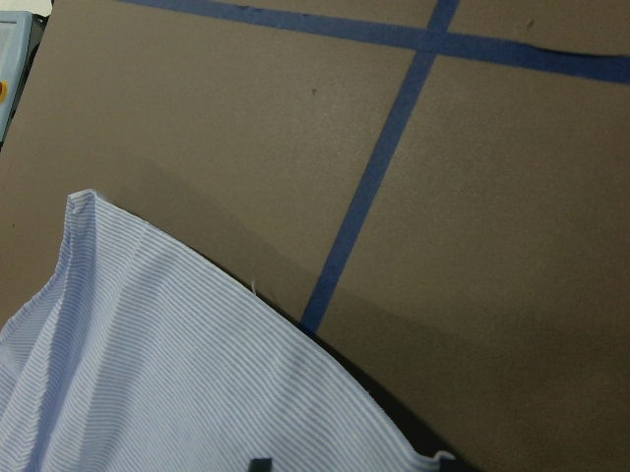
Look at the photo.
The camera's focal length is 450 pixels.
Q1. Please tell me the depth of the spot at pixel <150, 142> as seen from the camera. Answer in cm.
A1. 30.4cm

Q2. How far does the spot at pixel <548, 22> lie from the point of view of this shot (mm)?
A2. 170mm

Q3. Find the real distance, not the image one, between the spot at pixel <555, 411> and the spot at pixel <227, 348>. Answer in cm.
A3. 14.1cm

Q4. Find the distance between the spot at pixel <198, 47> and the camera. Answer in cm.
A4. 29.1cm

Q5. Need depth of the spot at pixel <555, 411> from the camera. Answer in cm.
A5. 14.8cm

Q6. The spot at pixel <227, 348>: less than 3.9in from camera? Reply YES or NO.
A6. NO

